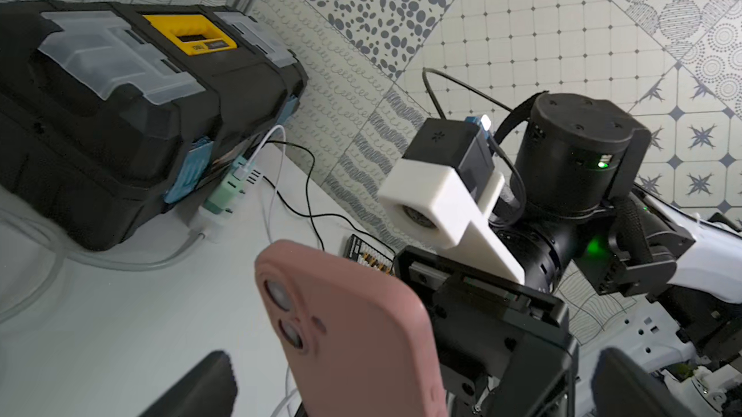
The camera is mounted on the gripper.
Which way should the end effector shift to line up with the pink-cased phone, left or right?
Left
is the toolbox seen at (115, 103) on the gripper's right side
No
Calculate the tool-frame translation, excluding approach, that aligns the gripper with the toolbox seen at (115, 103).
28.1 centimeters to the left; 3.6 centimeters down
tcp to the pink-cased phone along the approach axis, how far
About 2.1 centimeters
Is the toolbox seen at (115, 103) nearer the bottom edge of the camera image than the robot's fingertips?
No
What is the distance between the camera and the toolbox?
About 36.1 centimeters
